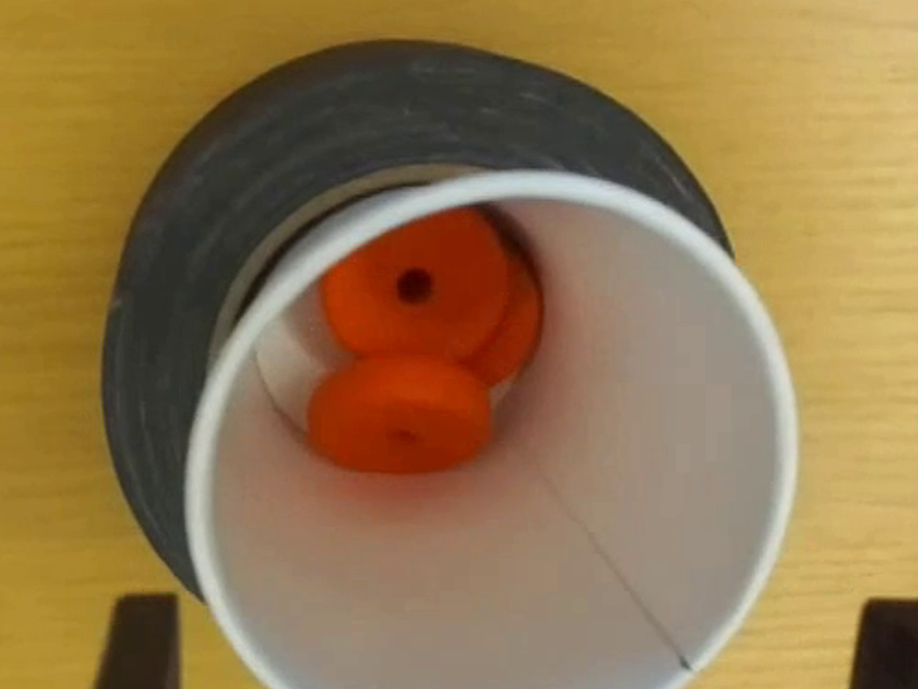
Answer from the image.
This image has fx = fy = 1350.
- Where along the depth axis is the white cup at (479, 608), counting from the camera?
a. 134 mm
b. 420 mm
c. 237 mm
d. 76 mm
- c
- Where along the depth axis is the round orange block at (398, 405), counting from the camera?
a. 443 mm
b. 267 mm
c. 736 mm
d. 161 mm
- b
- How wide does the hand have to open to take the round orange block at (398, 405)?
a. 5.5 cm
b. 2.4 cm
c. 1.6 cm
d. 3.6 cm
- d
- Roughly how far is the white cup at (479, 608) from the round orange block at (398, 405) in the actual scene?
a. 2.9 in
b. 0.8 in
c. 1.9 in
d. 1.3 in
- c
